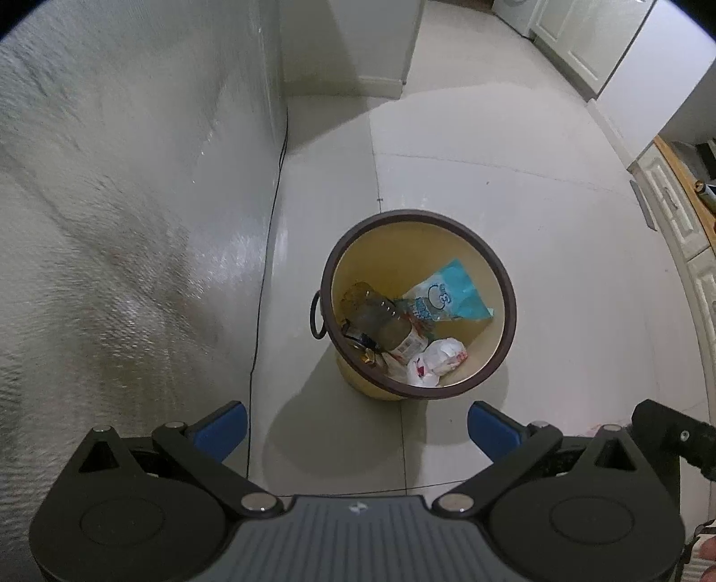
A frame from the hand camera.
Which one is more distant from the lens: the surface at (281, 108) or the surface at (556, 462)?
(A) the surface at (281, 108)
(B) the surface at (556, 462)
A
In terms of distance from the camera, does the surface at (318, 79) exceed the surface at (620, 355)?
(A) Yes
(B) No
A
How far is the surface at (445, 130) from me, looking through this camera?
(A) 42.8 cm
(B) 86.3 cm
B
